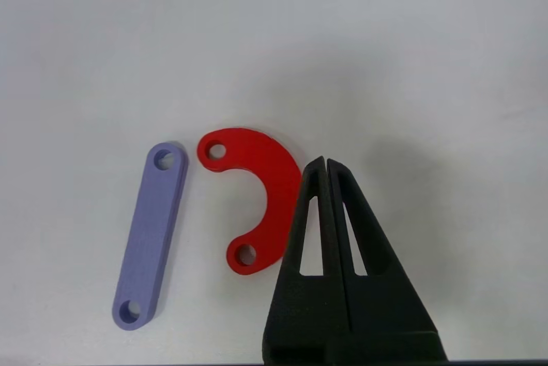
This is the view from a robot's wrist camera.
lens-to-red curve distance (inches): 6
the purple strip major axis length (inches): 3
